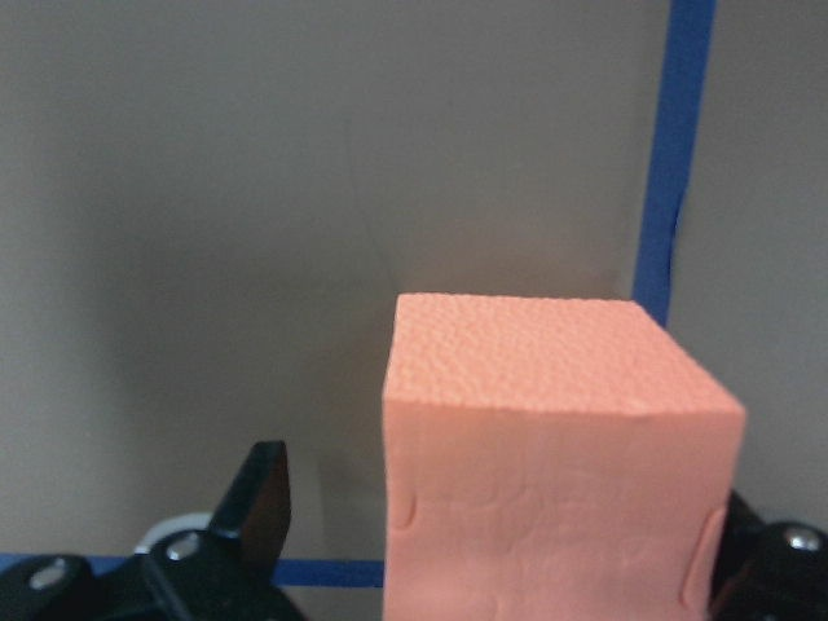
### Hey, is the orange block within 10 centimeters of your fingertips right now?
Yes

